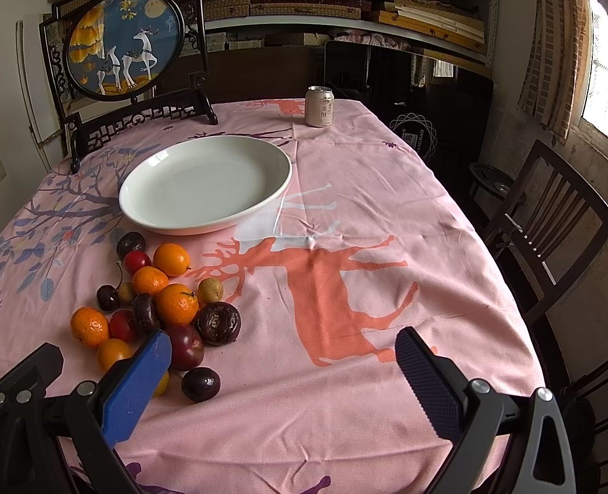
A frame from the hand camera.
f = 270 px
Query: What's the camera's distance to the empty white plate at (205, 184), in mm? Tell me briefly.
Result: Approximately 377 mm.
Query: Is the camera more than 1000 mm away from the drink can at (320, 107)?
Result: no
Query: What is the distance between the camera and pixel (101, 59), in mm? Tell me briefly.
Result: Approximately 367 mm.
Query: Of pixel (272, 160) and pixel (118, 372), which one is farther from the camera? Tell me briefly.
Result: Probably pixel (272, 160).
